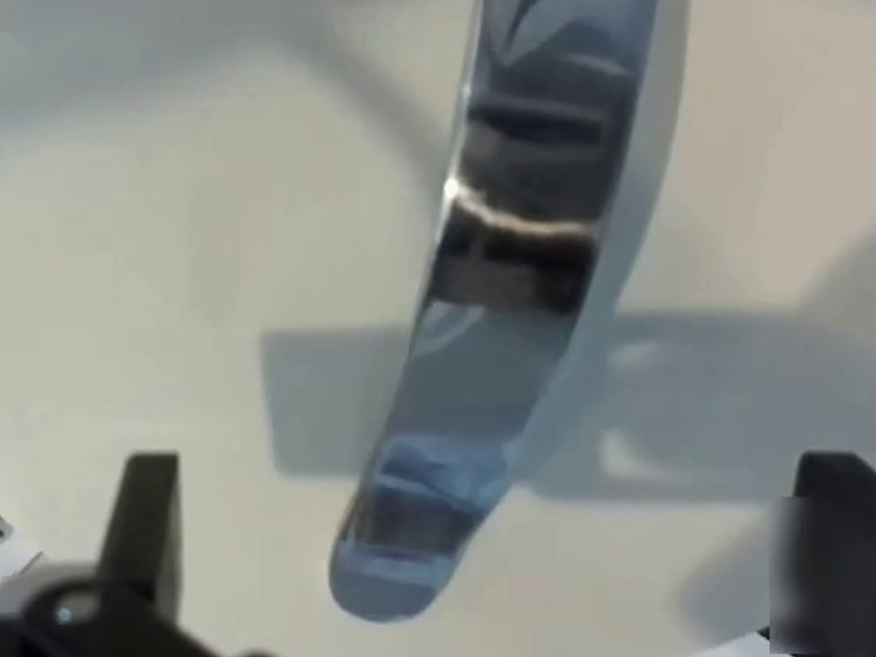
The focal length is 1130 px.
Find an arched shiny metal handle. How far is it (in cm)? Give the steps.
Location: (525, 198)
Edge pixels: (443, 196), (604, 234)
Size in the image = √((604 − 443)² + (234 − 196)²) = 165 px
Real size ≈ 2.1 cm
Distance from the camera = focal length × real size / size in the image = 1130 × 2.1 / 165 = 14.4 cm
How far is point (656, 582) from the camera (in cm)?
20.1
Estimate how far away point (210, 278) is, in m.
0.172
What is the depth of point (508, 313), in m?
0.152
